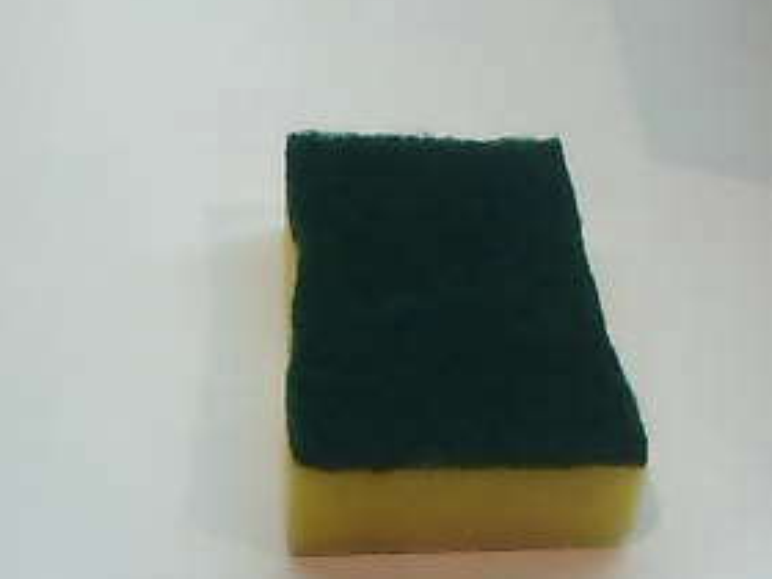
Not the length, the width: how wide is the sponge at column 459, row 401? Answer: 6.5 centimeters
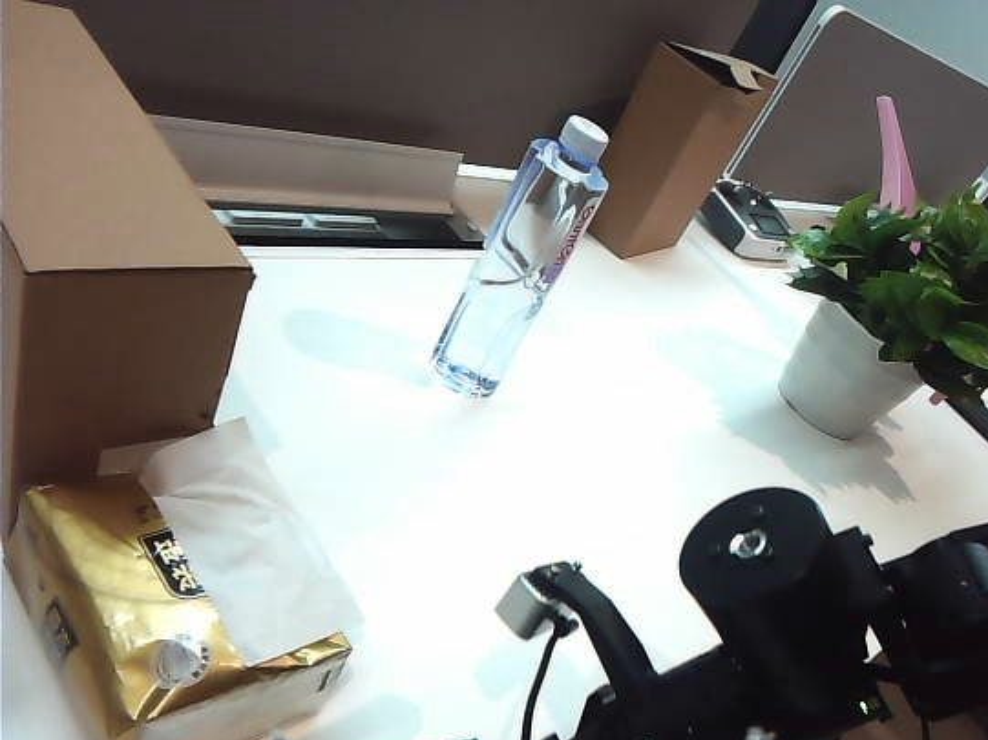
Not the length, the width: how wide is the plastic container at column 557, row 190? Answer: 5.9 centimeters
